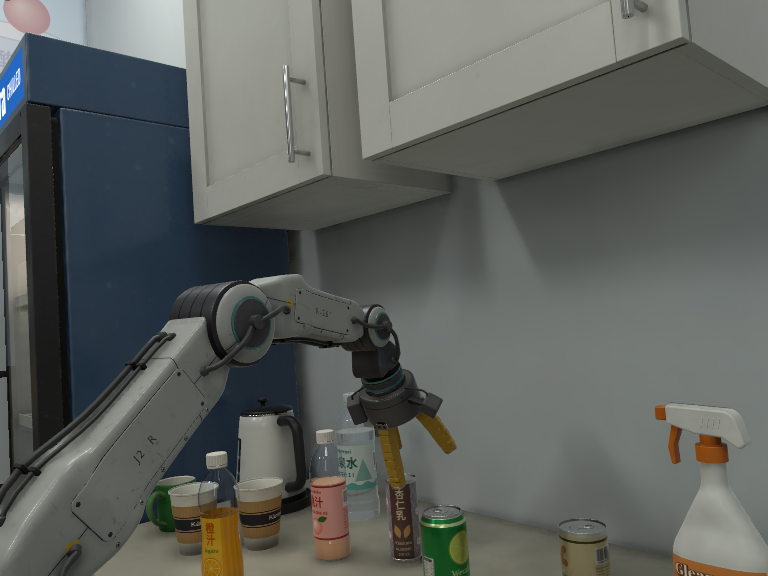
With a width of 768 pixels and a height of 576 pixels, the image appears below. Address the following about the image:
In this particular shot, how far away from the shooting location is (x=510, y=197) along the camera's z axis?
1.182 metres

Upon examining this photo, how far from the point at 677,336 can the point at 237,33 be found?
3.343 ft

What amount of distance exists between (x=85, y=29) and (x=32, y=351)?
2.313 meters

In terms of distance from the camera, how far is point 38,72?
1307 mm

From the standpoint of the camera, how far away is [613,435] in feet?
3.392

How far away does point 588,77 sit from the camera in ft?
2.329

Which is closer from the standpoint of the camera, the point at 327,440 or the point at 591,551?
the point at 591,551

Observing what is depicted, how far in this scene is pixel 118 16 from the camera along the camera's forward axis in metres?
2.697

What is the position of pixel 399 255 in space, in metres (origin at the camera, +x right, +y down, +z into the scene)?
(0.035, -0.073, 1.410)

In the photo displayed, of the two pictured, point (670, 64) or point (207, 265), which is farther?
point (207, 265)

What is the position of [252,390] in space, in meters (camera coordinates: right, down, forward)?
(-0.331, 0.258, 1.571)

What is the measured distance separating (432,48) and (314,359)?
971mm

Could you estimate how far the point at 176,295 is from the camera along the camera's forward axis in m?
1.462

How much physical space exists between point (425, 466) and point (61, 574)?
97.2 cm

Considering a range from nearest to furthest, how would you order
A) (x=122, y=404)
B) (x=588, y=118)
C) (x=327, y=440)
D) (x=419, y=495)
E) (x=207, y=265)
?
(x=122, y=404), (x=588, y=118), (x=327, y=440), (x=419, y=495), (x=207, y=265)

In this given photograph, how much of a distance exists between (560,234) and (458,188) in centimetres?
26.0

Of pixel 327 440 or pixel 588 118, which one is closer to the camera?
pixel 588 118

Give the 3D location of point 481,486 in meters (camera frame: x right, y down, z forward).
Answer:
(0.194, 0.395, 1.243)

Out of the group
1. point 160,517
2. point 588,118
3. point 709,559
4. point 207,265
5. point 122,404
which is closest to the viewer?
point 122,404

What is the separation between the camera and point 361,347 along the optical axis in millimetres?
880

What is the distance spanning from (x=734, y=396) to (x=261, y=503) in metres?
0.790

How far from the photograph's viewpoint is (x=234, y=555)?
0.935m

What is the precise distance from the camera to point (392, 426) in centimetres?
91.1
